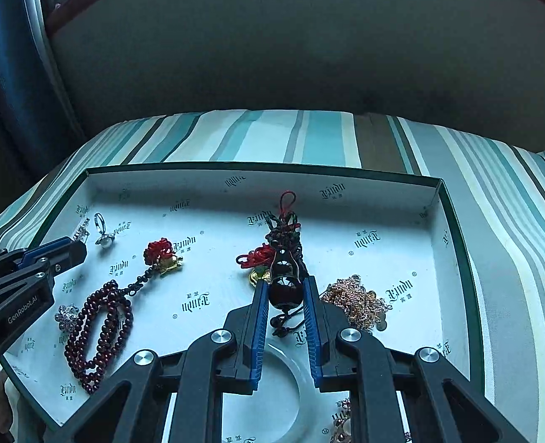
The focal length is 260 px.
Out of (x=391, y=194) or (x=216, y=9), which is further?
(x=216, y=9)

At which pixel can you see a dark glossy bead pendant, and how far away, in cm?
[283, 277], 12.0 cm

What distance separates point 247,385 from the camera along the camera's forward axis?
0.208 feet

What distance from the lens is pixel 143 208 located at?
213 mm

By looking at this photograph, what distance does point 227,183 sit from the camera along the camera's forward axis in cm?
19.2

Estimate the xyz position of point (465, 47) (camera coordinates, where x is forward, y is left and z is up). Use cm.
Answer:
(33.0, -39.8, 37.4)

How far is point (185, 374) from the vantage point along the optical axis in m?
0.06

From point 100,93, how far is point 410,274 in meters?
0.87

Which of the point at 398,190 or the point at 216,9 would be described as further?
the point at 216,9

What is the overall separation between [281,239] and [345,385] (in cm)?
9.0

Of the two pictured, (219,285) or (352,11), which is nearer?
(219,285)

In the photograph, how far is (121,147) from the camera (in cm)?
35.1

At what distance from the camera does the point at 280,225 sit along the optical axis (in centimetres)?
14.9

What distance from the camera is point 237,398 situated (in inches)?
4.30

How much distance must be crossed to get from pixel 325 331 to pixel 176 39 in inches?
25.38

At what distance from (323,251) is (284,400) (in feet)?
0.31

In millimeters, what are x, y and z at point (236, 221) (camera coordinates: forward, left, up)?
(189, 26, 0)

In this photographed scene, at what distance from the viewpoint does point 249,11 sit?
396 mm
